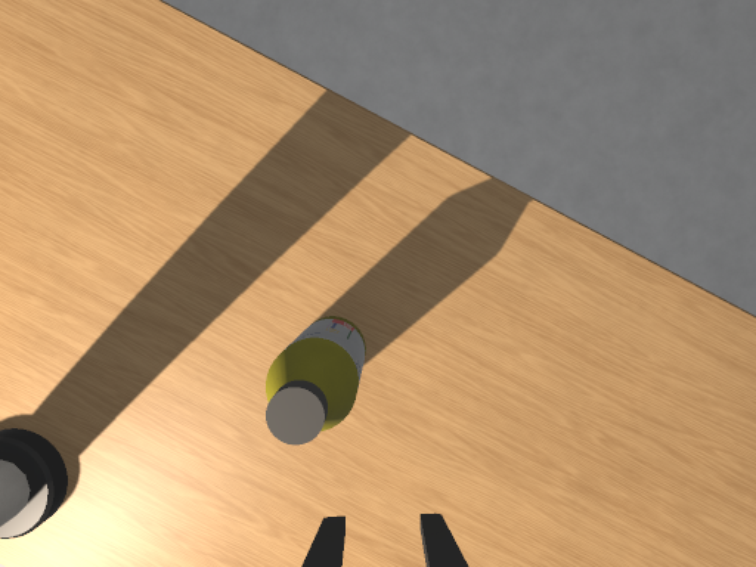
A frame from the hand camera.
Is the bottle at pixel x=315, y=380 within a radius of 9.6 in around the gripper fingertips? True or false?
true
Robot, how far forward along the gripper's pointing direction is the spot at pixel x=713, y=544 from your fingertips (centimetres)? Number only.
26.7
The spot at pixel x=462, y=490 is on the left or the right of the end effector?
right
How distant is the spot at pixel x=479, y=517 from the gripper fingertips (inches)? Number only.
12.9
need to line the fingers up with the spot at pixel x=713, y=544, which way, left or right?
right
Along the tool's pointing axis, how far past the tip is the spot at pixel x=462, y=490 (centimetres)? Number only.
27.3
